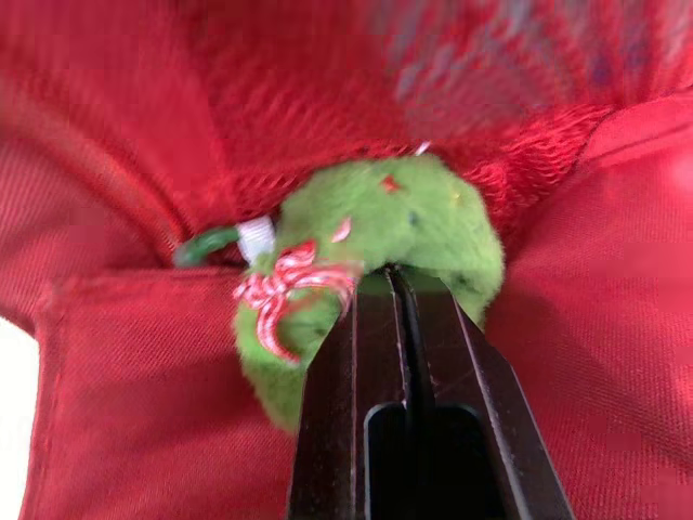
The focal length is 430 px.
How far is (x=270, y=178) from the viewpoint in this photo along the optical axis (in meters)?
0.09

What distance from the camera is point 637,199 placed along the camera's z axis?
0.329ft

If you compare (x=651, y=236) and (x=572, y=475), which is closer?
(x=572, y=475)

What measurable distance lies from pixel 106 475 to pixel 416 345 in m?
0.07

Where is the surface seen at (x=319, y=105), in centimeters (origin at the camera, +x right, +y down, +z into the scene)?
(-0.6, -3.0, 8.3)

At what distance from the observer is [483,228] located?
92 millimetres

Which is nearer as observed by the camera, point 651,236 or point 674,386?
point 674,386

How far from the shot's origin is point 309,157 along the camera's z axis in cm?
9.0

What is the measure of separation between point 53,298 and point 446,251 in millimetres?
81

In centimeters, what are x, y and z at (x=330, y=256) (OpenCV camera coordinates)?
(-0.3, -0.1, 8.3)

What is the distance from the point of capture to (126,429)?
88 millimetres

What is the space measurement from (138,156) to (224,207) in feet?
0.07

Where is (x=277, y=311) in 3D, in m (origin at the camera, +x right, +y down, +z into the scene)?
(-0.014, 0.010, 0.081)

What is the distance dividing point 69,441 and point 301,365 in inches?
1.94

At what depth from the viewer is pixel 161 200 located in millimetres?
90

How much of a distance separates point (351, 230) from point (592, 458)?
0.06 metres

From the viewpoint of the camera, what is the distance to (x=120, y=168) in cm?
8.4

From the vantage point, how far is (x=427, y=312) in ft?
0.24

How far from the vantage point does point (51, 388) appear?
8.4 cm

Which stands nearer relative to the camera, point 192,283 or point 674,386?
point 674,386

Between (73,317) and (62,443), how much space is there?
25mm
